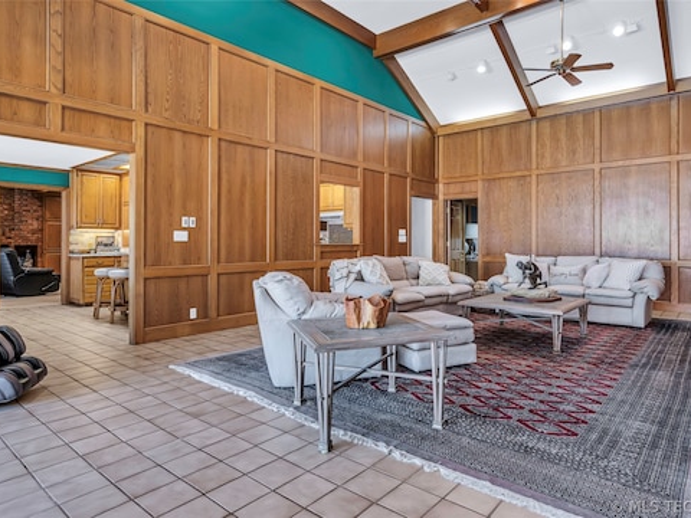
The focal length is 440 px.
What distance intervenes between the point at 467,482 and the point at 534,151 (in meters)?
7.48

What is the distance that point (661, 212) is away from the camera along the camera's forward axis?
6.68 metres

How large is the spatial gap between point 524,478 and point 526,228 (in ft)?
22.8

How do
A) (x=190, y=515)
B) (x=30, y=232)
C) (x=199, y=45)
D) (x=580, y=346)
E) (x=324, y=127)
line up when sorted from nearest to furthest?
(x=190, y=515) < (x=580, y=346) < (x=199, y=45) < (x=324, y=127) < (x=30, y=232)

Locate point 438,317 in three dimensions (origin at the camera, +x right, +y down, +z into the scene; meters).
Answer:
(0.84, 0.52, 3.82)

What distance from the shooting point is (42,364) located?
361 cm

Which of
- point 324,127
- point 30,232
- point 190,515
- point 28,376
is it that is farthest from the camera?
point 30,232

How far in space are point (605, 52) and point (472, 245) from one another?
5.06 meters

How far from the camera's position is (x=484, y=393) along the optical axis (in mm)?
3047

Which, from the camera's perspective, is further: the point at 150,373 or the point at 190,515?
the point at 150,373

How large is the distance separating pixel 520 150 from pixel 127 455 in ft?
26.4

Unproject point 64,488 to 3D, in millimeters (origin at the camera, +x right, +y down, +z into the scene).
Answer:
(-1253, 1032, 2080)

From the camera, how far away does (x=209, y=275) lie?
18.3 ft

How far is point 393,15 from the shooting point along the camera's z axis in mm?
7019

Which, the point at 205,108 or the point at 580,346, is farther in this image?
the point at 205,108

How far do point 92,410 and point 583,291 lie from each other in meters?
5.75

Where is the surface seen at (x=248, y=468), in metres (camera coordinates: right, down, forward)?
(-0.47, 1.03, 2.19)

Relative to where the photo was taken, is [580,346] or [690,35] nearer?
[580,346]

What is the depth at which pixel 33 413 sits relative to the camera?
3020mm

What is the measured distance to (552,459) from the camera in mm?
2091

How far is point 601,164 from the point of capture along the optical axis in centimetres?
727

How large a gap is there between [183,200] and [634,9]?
6526 millimetres

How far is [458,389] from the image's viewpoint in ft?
10.3
